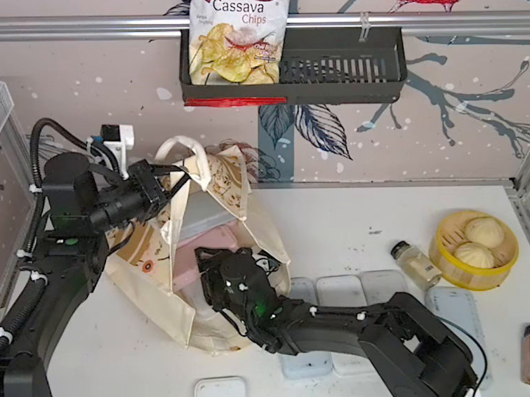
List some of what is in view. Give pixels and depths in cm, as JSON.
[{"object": "cream canvas tote bag", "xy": [142, 254], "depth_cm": 88.1}, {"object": "glass spice jar black lid", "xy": [414, 264], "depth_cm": 104.1}]
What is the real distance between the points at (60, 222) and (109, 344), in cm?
37.8
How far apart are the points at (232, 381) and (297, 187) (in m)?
0.553
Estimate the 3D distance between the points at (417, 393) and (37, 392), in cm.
39.4
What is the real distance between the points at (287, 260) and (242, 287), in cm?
14.4
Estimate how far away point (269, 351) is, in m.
0.786
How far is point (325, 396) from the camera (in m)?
0.904
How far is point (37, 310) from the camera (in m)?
0.535
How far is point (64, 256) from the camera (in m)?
0.630
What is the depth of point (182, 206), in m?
0.795
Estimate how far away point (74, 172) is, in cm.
64.3
